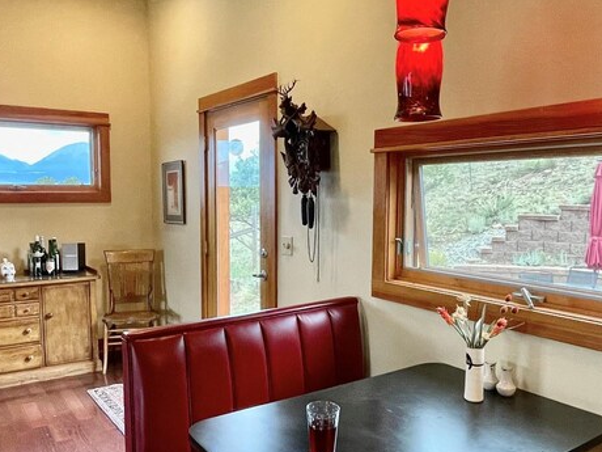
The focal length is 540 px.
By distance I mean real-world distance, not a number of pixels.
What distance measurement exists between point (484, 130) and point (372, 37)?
2.71ft

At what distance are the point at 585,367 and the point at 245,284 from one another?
233 centimetres

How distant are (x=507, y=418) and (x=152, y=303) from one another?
3.72 m

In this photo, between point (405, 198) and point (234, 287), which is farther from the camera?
point (234, 287)

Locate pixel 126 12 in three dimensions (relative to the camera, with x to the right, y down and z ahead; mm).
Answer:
(-1508, -1836, 4722)

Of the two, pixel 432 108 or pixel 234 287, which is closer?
pixel 432 108

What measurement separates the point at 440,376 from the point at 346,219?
1.00 metres

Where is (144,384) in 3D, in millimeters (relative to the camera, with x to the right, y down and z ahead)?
(-564, 572, 1913)

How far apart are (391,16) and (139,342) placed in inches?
70.8

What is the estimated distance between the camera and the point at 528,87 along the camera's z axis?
6.43 ft

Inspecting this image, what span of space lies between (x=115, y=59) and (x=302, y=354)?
11.4 feet

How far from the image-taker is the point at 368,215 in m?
2.66

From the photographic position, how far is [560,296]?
1957mm

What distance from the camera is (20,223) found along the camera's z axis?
4373mm

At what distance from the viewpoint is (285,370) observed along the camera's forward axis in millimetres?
2292

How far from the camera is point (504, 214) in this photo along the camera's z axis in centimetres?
220

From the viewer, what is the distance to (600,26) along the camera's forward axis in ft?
5.77

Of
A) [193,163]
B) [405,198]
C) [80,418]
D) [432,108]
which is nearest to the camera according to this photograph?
[432,108]

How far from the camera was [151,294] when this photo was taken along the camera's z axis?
476 cm

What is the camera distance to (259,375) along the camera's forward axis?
86.9 inches

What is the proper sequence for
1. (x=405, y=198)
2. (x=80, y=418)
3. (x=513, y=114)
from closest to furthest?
1. (x=513, y=114)
2. (x=405, y=198)
3. (x=80, y=418)

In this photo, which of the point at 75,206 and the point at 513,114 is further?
the point at 75,206

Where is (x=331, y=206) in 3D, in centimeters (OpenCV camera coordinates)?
(16, -10, 288)
